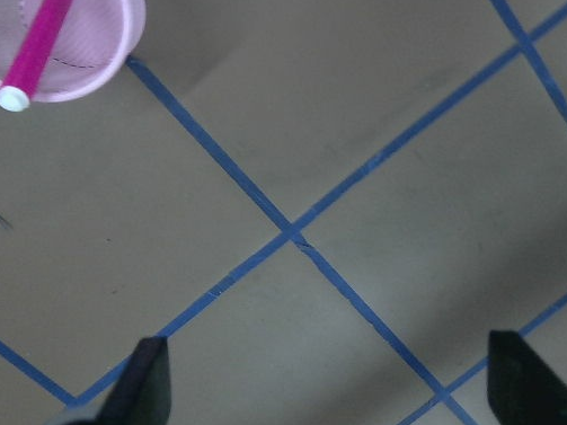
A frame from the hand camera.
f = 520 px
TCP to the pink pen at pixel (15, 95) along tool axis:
11.0 centimeters
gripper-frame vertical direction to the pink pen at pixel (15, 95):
up
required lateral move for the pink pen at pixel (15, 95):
left
